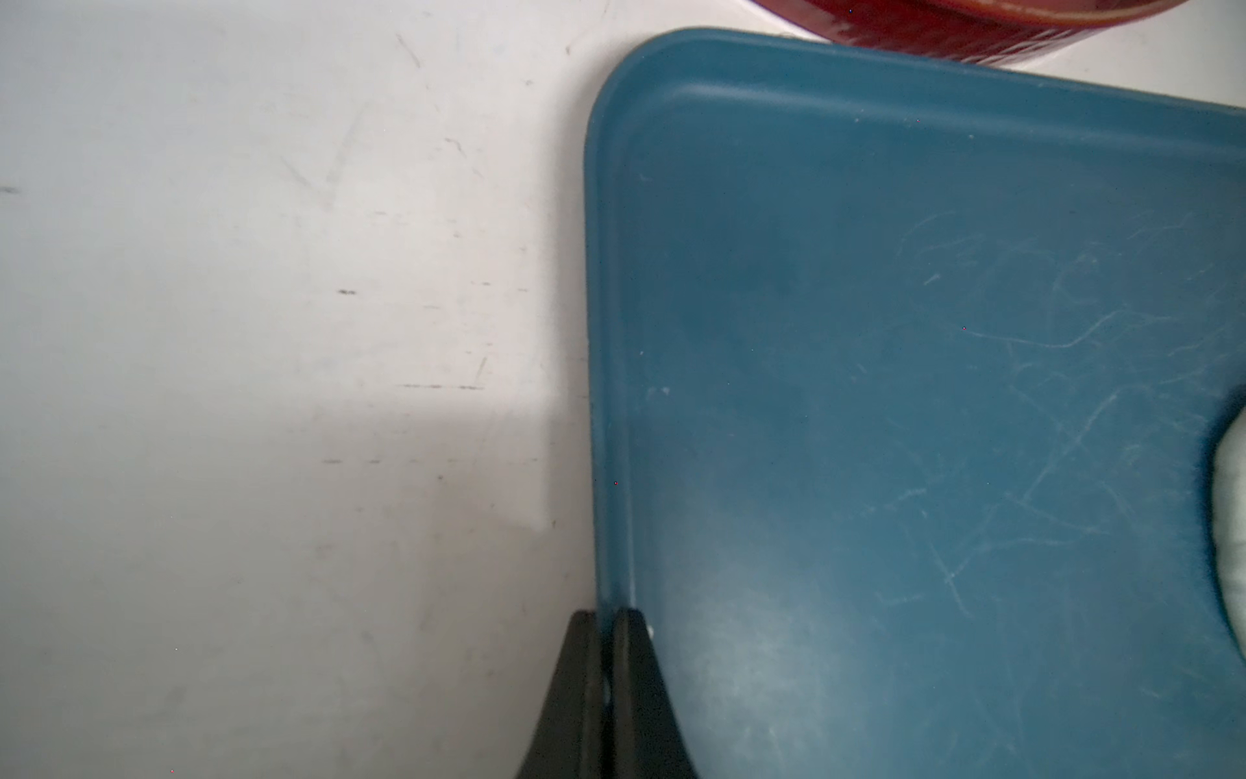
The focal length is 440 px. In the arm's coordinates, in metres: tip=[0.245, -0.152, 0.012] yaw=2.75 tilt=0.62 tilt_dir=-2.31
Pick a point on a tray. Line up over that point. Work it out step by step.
Tray: at (919, 266)
Spot straight below the gripper: (615, 627)
Error right in the image ≈ 0.085 m
Error up in the image ≈ 0.082 m
Image right, in the arm's axes = (cos(yaw), sin(yaw)) = (cos(2.75), sin(2.75)) = (-0.924, 0.382)
Image up, in the arm's axes = (-sin(yaw), cos(yaw)) = (-0.382, -0.924)
Move = error right × image right + error up × image up = 0.085 × (-0.924, 0.382) + 0.082 × (-0.382, -0.924) = (-0.110, -0.043) m
Goal = tip + move = (0.245, -0.152) + (-0.110, -0.043) = (0.135, -0.195) m
Distance to move = √((-0.110)² + (-0.043)²) = 0.118 m
Lined up before the move (within 0.02 m)? 0.118 ≥ 0.02, so no
